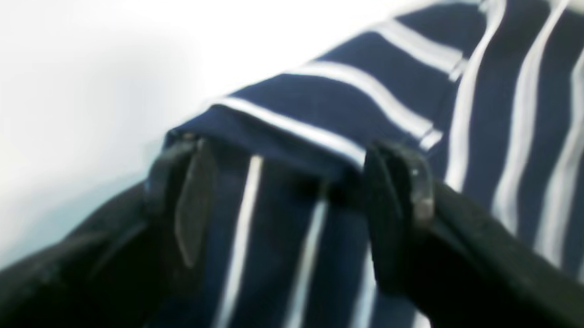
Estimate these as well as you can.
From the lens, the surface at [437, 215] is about 8 cm away.
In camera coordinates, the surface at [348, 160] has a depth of 13 cm.
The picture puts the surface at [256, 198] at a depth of 13 cm.
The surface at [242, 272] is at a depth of 12 cm.
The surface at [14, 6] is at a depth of 13 cm.
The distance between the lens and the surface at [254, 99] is 14 cm.
